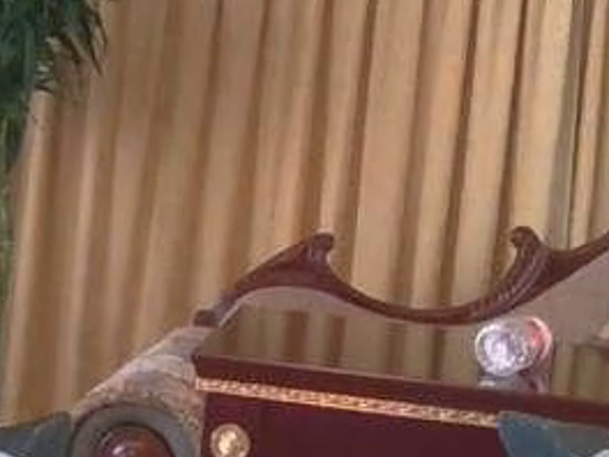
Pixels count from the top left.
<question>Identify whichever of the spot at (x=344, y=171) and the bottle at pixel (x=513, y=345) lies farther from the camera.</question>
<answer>The spot at (x=344, y=171) is further.</answer>
